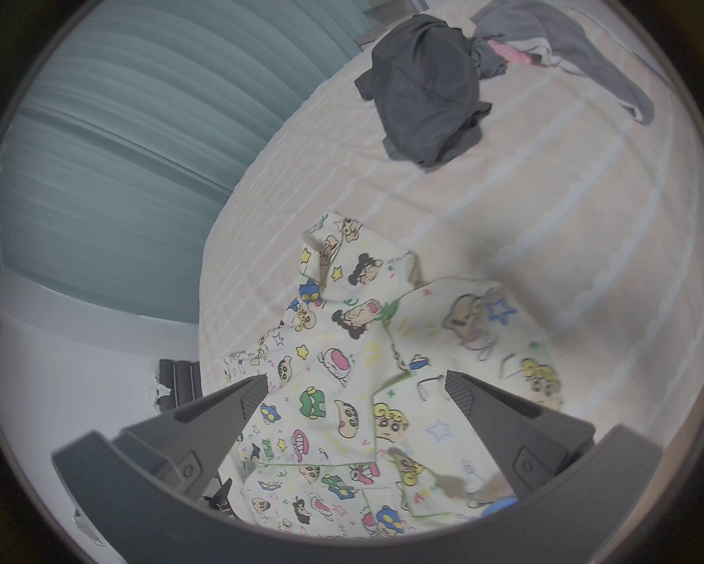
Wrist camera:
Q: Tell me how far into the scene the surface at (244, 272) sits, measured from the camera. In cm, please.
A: Close to 48.4 centimetres.
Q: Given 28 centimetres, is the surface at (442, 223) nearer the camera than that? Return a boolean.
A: true
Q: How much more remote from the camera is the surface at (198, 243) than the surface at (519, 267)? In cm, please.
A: My estimate is 112.3 centimetres.
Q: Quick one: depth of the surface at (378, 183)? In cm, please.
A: Around 26.2 centimetres.
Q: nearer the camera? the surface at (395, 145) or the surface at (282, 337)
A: the surface at (395, 145)
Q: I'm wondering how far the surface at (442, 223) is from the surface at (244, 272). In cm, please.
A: I get 49.5 centimetres.
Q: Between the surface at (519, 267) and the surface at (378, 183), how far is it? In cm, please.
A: I'd say 21.4 centimetres.
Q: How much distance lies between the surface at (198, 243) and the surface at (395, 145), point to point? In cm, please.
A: Around 166.0 centimetres.
